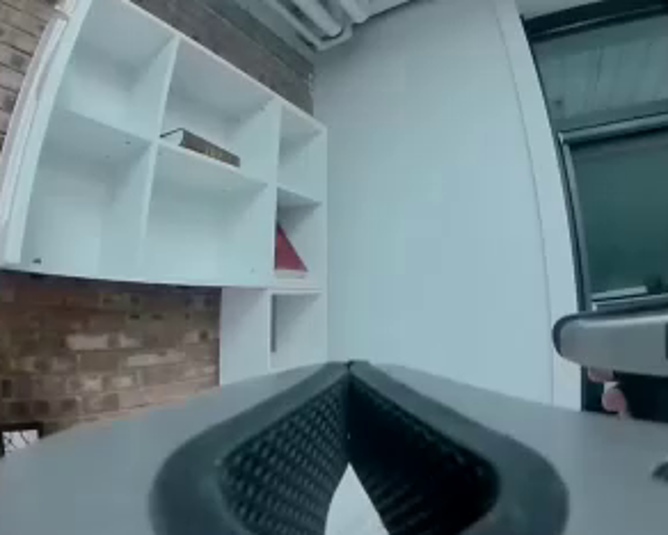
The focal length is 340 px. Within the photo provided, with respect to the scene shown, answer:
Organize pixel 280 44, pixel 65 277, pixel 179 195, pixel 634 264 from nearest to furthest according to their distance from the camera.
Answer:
pixel 65 277 < pixel 179 195 < pixel 634 264 < pixel 280 44

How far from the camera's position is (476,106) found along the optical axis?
1273mm

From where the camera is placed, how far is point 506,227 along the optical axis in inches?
47.32

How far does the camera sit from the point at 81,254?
766mm

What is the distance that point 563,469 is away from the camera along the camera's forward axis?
0.181ft

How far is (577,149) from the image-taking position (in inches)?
51.33

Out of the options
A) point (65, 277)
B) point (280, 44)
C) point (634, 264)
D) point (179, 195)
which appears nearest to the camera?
point (65, 277)

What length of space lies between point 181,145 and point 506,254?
1.128 m

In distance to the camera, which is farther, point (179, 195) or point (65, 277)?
point (179, 195)

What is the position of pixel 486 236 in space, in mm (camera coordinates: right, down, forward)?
(573, -104, 1239)

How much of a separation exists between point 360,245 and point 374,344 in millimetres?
420

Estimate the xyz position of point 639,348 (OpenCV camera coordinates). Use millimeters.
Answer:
(153, 48, 144)

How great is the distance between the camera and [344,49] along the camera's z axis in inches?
65.03

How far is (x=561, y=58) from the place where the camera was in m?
1.311

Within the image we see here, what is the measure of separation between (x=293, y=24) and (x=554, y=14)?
1.343 m

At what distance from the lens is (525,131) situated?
117.2 cm

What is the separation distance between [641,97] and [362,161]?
53.81 inches

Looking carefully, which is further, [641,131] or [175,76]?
[641,131]

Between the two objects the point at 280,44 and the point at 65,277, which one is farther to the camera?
the point at 280,44

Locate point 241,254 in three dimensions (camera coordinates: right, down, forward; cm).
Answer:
(-29.4, -3.5, 108.4)

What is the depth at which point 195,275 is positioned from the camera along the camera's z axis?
108.6 centimetres

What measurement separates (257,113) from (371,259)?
75.5 centimetres

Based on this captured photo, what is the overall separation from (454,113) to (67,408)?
5.554 ft
